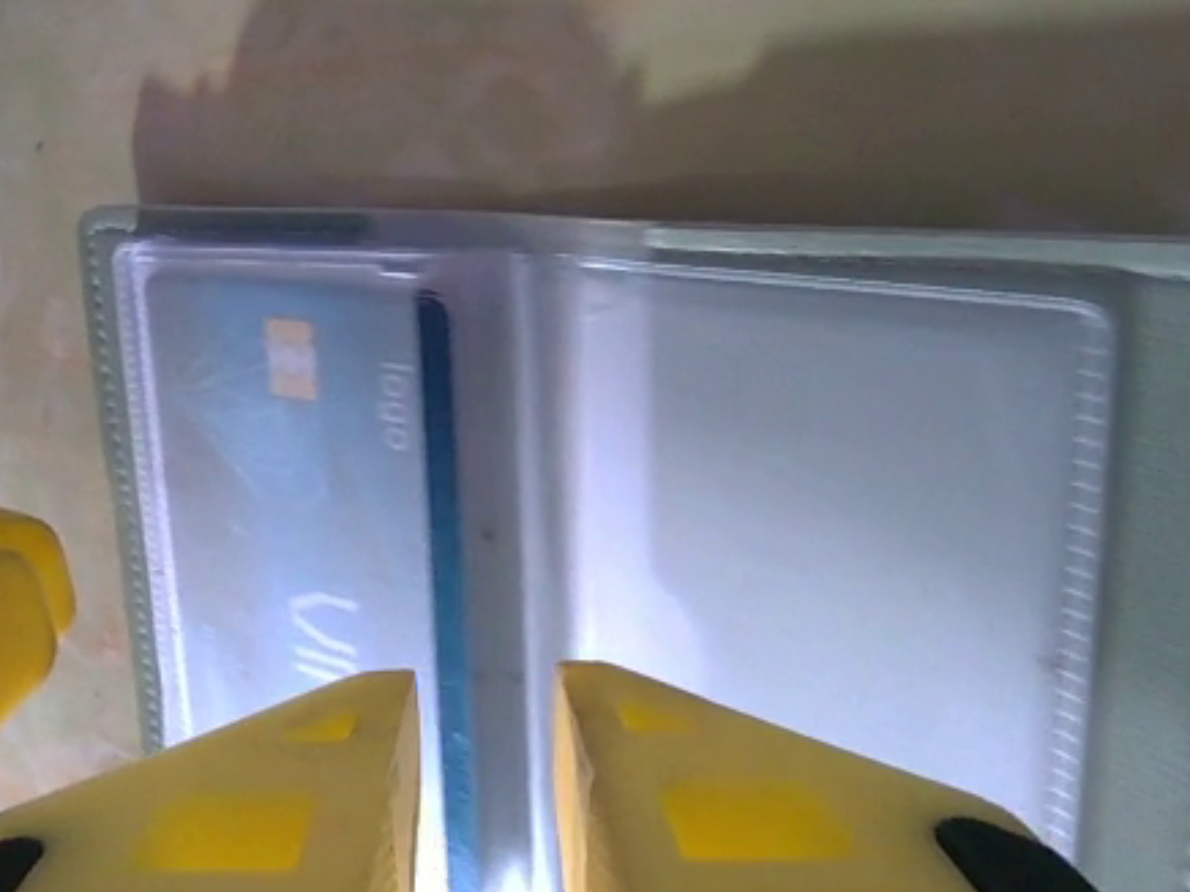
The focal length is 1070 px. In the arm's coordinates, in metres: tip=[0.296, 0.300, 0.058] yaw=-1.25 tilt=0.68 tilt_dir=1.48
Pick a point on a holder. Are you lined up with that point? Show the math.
Holder: at (842, 549)
Going straight down, the gripper lands at: (669, 573)
Error right in the picture ~ 0.019 m
Error up in the picture ~ 0.007 m
Picture right, in the arm's axes = (cos(yaw), sin(yaw)) = (cos(-1.25), sin(-1.25)) = (0.315, -0.949)
Picture up, in the arm's axes = (-sin(yaw), cos(yaw)) = (0.949, 0.315)
Move = error right * picture right + error up * picture up = 0.019 * (0.315, -0.949) + 0.007 * (0.949, 0.315) = (0.013, -0.016) m
Goal = tip + move = (0.296, 0.300) + (0.013, -0.016) = (0.309, 0.284) m
Length of the move = sqrt(0.013**2 + (-0.016)**2) = 0.021 m
Lined up (within 0.02 m)? 0.021 >= 0.02, so no
